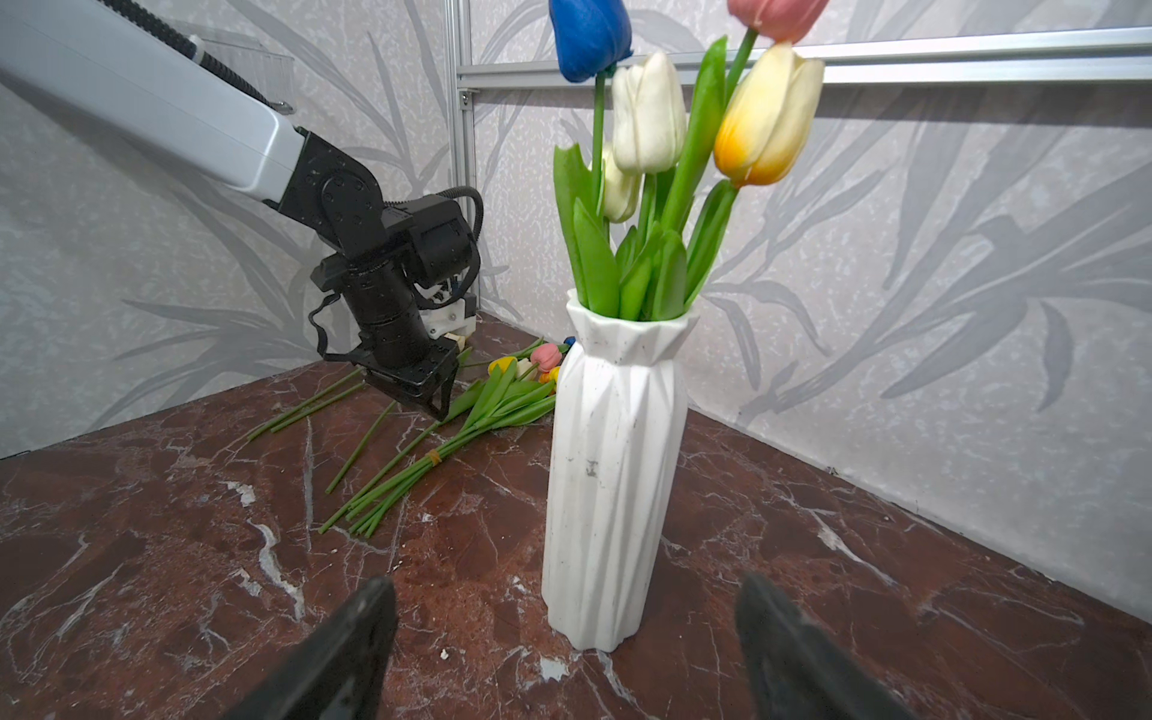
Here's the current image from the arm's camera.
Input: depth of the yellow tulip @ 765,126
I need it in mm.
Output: It's 155 mm away.
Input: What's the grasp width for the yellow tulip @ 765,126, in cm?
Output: It measures about 3.2 cm.
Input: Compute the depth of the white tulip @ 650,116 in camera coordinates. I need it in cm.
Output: Its depth is about 17.6 cm.
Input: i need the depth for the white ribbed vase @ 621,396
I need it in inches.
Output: Close to 8.7 in.
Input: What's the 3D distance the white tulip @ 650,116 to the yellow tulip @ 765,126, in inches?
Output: About 1.9 in, straight-line.
